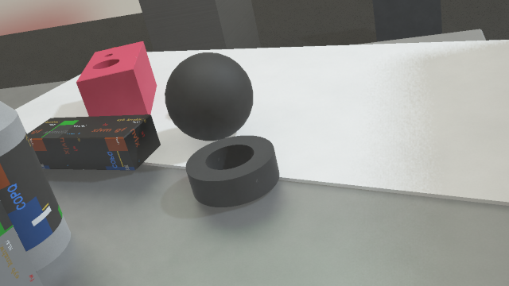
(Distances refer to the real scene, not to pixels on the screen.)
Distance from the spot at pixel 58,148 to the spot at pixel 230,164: 14.5 centimeters
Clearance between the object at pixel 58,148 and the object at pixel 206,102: 1.5 centimeters
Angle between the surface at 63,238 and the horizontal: 90 degrees
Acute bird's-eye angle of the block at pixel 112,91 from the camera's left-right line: 85 degrees
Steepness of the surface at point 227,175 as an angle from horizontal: 2 degrees
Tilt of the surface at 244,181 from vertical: 0 degrees
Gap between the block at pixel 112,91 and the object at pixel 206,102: 5.9 centimeters
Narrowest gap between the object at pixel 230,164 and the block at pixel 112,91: 13.2 centimeters
